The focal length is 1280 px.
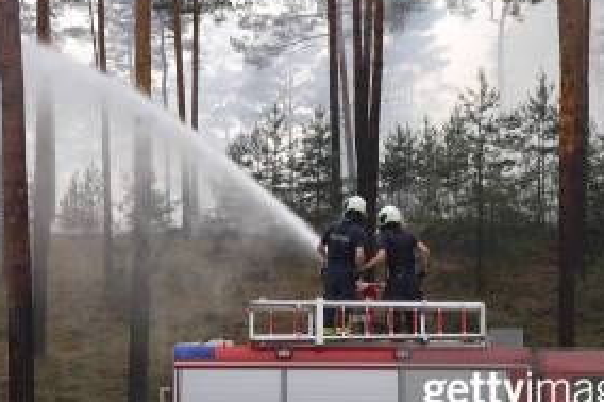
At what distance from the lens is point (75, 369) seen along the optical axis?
2844 cm

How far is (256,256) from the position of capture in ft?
121

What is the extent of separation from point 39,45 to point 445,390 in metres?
15.9

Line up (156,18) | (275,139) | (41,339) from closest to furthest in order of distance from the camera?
(41,339), (275,139), (156,18)

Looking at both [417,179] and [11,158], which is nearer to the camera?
[11,158]

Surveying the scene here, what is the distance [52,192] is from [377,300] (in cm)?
2126

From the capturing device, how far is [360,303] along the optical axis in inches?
489

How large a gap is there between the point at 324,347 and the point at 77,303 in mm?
22676

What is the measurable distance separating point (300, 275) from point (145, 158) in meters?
12.2

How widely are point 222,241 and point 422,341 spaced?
1056 inches

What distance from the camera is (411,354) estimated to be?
1244 centimetres

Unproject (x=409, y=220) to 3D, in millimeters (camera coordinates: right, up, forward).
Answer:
(2742, -494, 32693)

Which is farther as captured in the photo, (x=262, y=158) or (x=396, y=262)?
(x=262, y=158)

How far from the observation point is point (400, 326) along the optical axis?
1324cm

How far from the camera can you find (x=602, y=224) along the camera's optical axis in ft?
102

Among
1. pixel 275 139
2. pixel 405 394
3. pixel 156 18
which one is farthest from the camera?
pixel 156 18

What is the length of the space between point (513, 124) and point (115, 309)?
36.9 feet

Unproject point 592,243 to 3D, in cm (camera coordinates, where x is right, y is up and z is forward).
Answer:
(702, -104, 3100)

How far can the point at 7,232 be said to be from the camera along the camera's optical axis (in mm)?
17949

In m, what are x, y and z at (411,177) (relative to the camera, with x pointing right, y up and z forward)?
(2.80, 0.59, 32.81)

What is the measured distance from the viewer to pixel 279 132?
3623cm

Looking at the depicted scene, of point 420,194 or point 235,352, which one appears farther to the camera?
point 420,194

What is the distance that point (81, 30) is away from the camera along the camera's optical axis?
2590 inches
